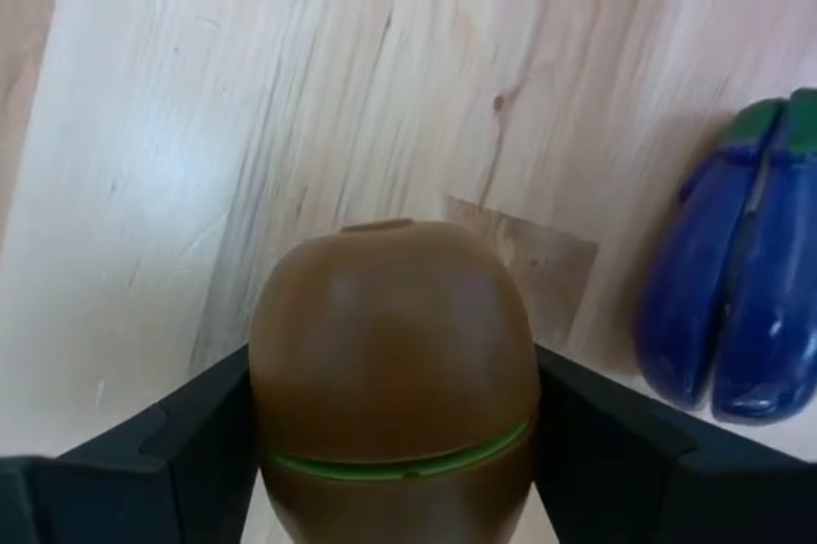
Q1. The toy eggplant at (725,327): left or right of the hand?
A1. Right

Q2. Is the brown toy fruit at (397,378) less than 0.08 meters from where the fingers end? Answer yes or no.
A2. Yes

